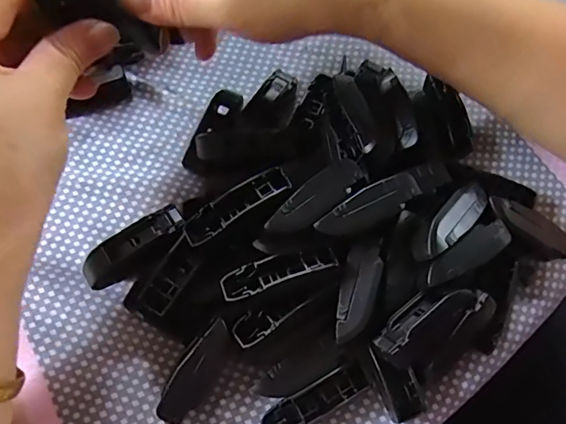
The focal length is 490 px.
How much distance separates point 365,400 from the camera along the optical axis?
0.817 feet

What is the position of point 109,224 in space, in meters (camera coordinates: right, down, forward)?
(-0.098, 0.007, 0.277)

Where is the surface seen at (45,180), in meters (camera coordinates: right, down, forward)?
(-0.095, -0.012, 0.196)

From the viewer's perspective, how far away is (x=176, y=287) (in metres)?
0.236

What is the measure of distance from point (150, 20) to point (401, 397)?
21.4cm

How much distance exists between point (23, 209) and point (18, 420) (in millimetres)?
115

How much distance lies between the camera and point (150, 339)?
10.13 inches

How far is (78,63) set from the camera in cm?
21.7

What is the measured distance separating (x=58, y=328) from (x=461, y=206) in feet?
0.709

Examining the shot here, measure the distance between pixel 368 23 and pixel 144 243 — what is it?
0.490 ft

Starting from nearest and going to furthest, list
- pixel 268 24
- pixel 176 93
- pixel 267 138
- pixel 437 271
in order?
pixel 268 24 → pixel 437 271 → pixel 267 138 → pixel 176 93

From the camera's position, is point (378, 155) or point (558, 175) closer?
point (378, 155)

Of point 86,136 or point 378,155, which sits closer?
point 378,155

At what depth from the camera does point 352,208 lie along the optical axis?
230 millimetres

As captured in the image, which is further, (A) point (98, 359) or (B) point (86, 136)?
(B) point (86, 136)

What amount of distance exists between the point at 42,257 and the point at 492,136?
27.3 cm

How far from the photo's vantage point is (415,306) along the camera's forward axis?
23.8 centimetres

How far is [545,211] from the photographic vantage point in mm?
287

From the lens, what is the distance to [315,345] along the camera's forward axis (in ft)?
0.802

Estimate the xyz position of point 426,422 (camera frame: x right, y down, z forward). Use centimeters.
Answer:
(7.3, 10.7, 24.7)

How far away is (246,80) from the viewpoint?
314mm

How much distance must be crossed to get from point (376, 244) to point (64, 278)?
16.5 cm

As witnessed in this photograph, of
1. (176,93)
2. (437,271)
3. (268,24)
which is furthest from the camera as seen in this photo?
(176,93)
